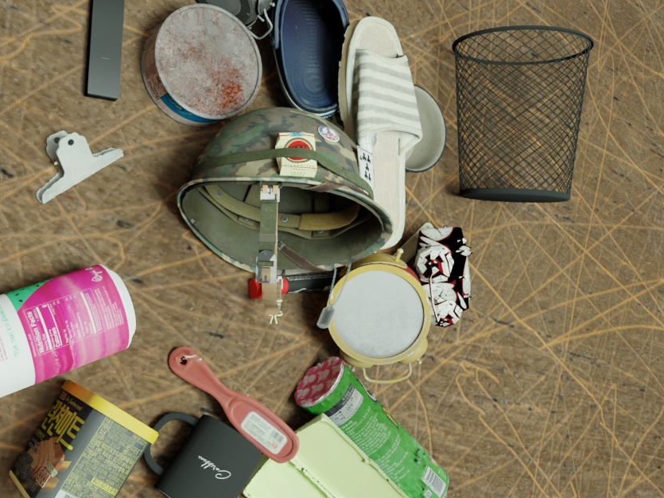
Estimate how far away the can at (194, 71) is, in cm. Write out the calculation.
Edge pixels: (200, 3), (200, 125)
Physical size ≈ 13.7 cm
Size in pixels = 125 - 3 = 122 px
Focal length ≈ 730 px
Depth = focal length × physical size / size in pixels = 730 × 13.7 / 122 = 82.0 cm
